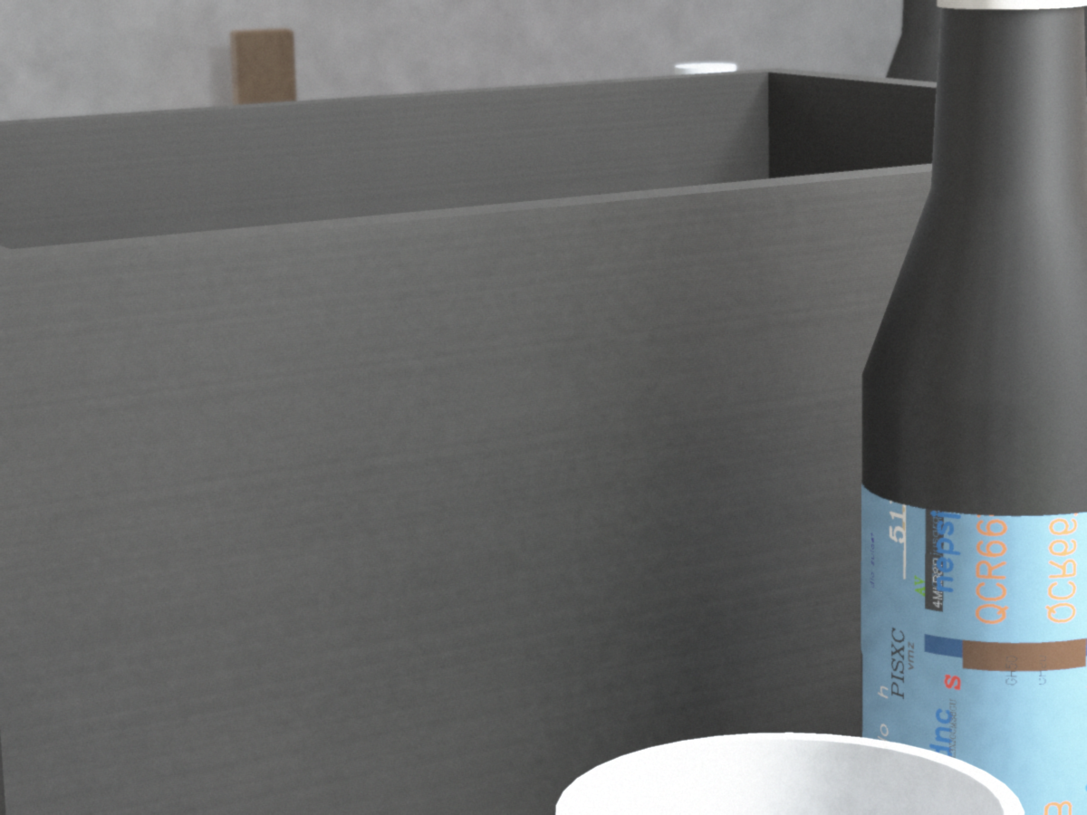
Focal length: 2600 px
**Question:** How far is it from the surface at 782,608 over to the surface at 625,286 (mm)?
**Answer:** Around 93 mm, point to point.

**Question:** dist the surface at 351,752 to the surface at 705,800 (mm)?
**Answer:** Best guess: 131 mm.

**Question:** What's the distance to the surface at 782,608 from the camera position (mm)?
**Answer:** The surface at 782,608 sits about 624 mm away.

